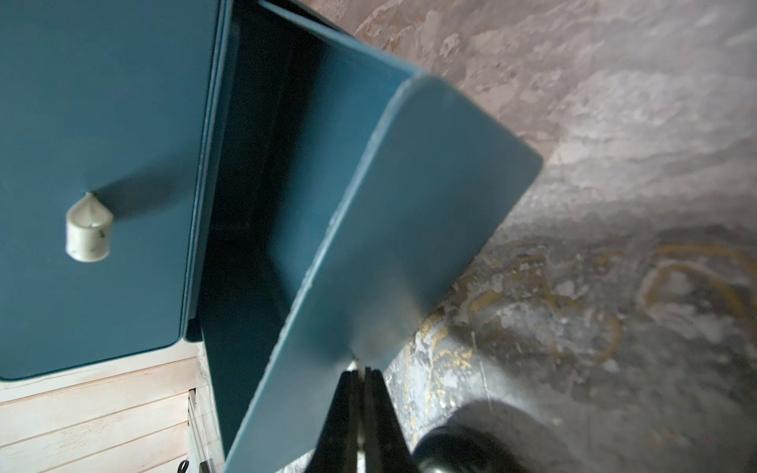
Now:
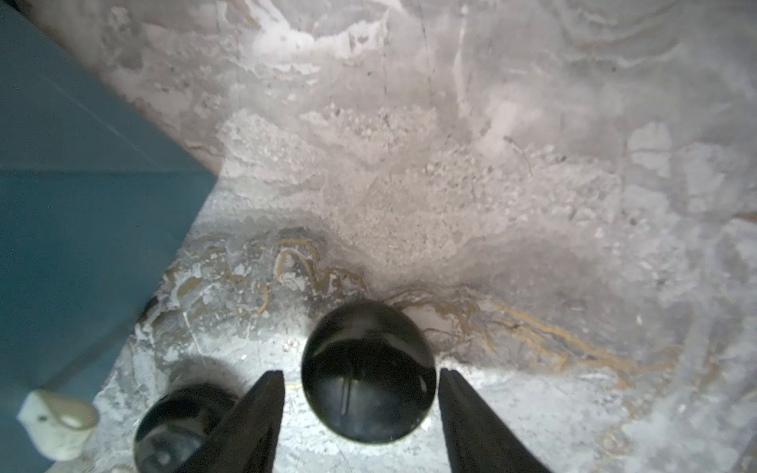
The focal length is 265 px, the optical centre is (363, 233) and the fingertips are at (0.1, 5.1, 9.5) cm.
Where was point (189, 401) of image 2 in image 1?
[471, 446]
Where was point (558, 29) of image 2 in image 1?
out of view
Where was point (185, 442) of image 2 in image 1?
out of view
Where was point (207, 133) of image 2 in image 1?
[534, 118]
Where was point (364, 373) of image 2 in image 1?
out of view
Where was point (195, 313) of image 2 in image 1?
[487, 337]
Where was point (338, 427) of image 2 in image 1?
out of view
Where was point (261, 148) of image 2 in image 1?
[629, 114]
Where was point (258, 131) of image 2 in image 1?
[625, 92]
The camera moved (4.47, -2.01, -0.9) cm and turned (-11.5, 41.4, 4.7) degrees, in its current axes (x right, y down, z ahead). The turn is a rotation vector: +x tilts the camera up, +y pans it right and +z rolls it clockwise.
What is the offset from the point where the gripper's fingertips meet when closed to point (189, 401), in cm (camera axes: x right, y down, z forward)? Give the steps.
In image 1: (471, 446)
Lens distortion: small
Corrected for the turn = (471, 446) rotated by (11.5, -41.4, -4.7) degrees = (282, 363)
Shift in x = 282 - 189 = 93 px
Pixels from centre = 282 - 363 = -81 px
Depth = (focal length · move right - pixels from centre · move ahead) / shift = (265 · 4.47 - (-81) · (-0.9)) / 93 = (1184.55 - 72.9) / 93 = 1111.65 / 93 = 12.0 cm
Right of the camera ≈ -7.9 cm
Down from the camera ≈ 7.2 cm
From the fingertips = (right, down, depth) - fingertips = (-7.9, 7.2, 12.0) - (0.1, 5.1, 9.5) = (-8.0, 2.1, 2.5) cm
Between the fingers? no
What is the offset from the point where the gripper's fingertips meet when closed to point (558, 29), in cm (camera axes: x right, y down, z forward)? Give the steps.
In image 1: out of view, so can't triangulate
Depth ≈ 8.1 cm
Right of the camera ≈ 6.0 cm
Down from the camera ≈ -5.8 cm
From the fingertips = (right, down, depth) - fingertips = (6.0, -5.8, 8.1) - (0.1, 5.1, 9.5) = (5.9, -10.9, -1.4) cm
Between the fingers? no
